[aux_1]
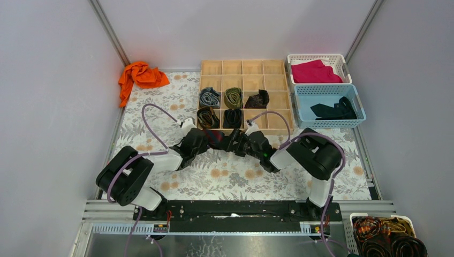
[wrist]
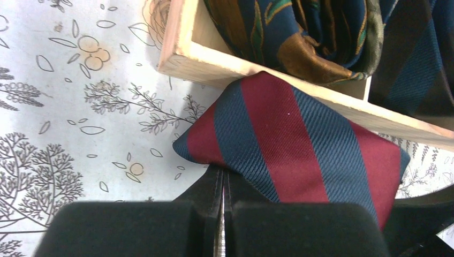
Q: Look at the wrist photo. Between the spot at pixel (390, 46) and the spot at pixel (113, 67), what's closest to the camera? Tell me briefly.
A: The spot at pixel (113, 67), by the look of it.
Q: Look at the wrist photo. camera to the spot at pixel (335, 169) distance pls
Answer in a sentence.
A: I'd say 4.0 in.
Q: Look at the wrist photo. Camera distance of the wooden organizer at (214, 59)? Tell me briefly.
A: Roughly 3.8 in from the viewpoint.
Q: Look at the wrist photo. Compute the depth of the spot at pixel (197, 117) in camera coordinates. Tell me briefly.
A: 5.7 in.
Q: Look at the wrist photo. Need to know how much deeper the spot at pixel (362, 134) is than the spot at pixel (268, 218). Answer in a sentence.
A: It's 2.7 in deeper.
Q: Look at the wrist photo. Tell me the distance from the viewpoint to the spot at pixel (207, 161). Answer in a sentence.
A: It's roughly 4.7 in from the lens.
